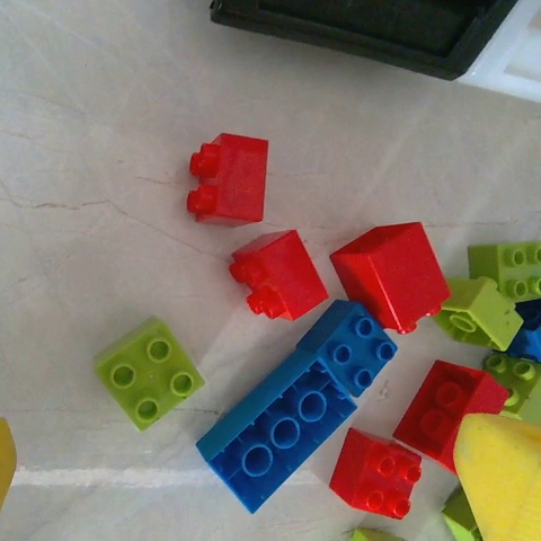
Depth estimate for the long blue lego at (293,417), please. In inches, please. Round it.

Looks like 7 in.

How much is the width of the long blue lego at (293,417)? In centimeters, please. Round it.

I'd say 4 cm.

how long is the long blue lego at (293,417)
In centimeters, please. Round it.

6 cm, roughly.

